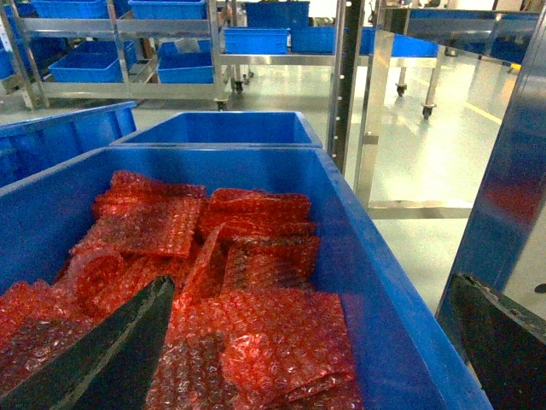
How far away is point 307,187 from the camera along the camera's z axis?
0.52m

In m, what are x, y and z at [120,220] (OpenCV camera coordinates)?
(-0.198, 0.010, 0.429)

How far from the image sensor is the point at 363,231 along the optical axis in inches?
9.96

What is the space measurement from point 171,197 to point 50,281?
0.565 ft

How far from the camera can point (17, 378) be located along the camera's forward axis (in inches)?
8.29

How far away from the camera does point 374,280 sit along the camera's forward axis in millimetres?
207

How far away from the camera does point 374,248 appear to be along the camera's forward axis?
8.97 inches

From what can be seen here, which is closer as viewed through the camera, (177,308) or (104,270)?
(177,308)

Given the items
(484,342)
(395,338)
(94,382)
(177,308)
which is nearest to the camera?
(94,382)

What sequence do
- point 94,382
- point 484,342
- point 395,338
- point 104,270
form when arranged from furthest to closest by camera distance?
point 104,270 → point 395,338 → point 484,342 → point 94,382

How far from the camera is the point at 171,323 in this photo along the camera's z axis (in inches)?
10.44

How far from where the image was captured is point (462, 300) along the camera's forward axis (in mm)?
95

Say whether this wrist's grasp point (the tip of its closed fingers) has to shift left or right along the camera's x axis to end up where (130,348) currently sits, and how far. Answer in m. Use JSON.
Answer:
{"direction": "left", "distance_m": 0.041}

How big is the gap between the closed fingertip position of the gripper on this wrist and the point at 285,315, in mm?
166

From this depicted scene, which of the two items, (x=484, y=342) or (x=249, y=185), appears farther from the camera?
(x=249, y=185)

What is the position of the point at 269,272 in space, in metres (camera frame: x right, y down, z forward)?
(-0.011, 0.067, 0.385)

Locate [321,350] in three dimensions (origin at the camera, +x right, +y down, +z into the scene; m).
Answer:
(0.028, 0.093, 0.231)

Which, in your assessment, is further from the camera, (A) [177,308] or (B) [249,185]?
(B) [249,185]

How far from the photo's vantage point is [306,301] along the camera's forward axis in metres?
0.28

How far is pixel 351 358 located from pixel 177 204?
30.4cm

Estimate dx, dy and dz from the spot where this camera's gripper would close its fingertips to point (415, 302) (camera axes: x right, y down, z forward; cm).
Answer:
(6.2, 2.4, 7.5)

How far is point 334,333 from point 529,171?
0.16 m

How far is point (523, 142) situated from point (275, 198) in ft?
1.00

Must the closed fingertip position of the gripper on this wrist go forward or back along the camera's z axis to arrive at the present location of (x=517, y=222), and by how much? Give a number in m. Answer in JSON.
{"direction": "forward", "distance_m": 0.081}

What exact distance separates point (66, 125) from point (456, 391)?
29.53 inches

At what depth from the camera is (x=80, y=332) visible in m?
0.25

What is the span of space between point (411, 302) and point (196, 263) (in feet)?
0.76
